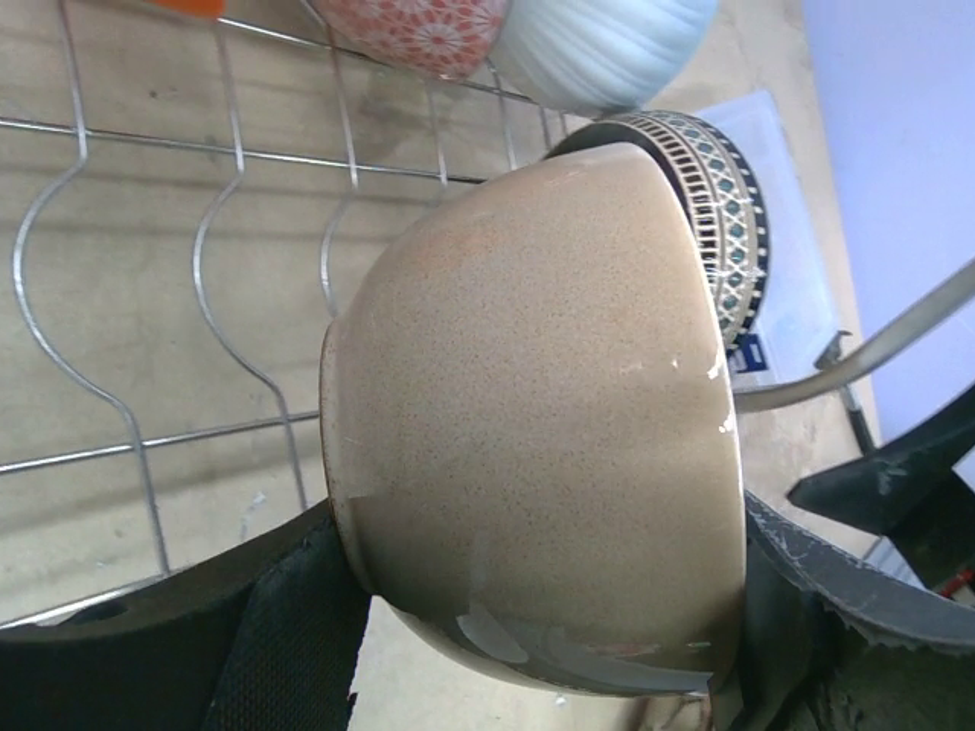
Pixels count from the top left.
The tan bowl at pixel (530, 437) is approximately 65 mm in width.
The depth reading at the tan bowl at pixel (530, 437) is 96 mm.
